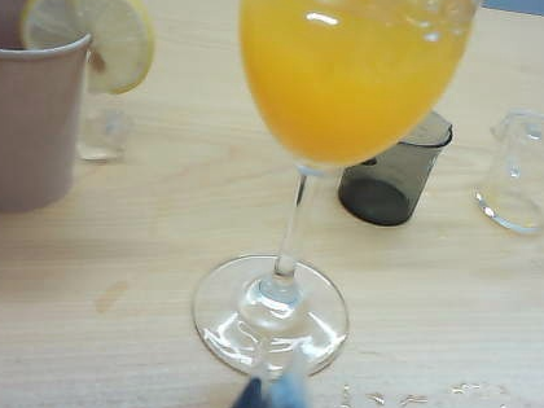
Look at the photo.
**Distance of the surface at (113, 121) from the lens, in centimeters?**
Looks like 38.8 cm.

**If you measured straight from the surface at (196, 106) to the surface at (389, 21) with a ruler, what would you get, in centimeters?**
My estimate is 27.5 cm.

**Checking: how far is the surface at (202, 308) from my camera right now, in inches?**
Depth: 10.9 in.

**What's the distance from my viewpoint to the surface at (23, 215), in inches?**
Estimated at 12.2 in.

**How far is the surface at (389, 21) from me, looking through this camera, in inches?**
The surface at (389, 21) sits about 6.4 in away.

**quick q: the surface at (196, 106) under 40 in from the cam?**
yes

